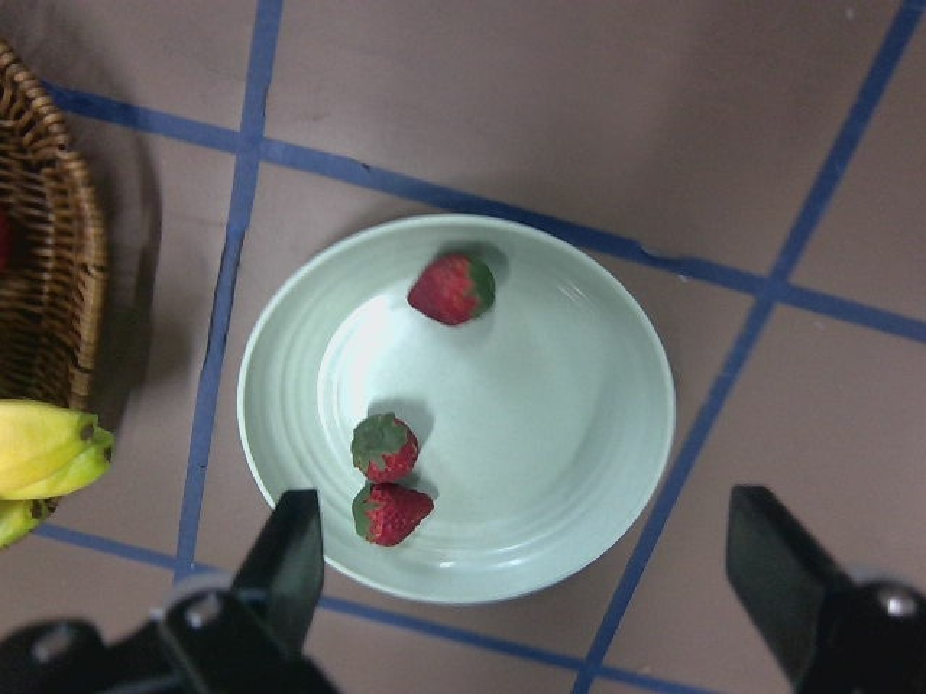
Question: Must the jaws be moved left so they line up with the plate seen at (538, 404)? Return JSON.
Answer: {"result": false}

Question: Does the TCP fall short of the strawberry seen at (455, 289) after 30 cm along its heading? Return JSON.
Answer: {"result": false}

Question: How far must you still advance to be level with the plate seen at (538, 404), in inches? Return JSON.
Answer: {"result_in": 6.3}

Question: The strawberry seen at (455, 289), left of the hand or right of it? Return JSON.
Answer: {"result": "left"}

